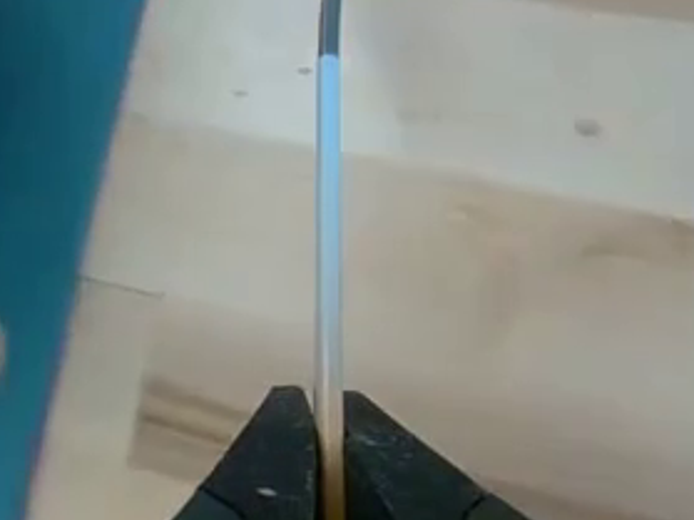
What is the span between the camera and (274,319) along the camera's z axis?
0.196 m

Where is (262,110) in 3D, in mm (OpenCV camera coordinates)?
(-21, -37, 199)

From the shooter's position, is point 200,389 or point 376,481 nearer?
point 376,481

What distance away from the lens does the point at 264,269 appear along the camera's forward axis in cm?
19.7

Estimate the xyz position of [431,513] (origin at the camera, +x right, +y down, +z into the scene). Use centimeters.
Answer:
(0.7, 2.2, 7.1)

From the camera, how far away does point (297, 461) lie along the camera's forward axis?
8.1cm

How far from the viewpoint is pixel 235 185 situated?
19.9 cm

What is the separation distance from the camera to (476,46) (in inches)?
7.67

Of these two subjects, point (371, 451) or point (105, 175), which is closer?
point (371, 451)

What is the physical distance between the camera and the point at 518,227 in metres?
0.192

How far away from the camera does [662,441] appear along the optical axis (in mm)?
187

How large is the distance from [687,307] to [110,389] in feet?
0.449

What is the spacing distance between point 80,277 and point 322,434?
12.9 centimetres

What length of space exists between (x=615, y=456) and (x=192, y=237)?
0.111m

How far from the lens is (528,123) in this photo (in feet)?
0.633

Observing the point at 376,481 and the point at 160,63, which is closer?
the point at 376,481

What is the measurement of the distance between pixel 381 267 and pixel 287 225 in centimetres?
2.5
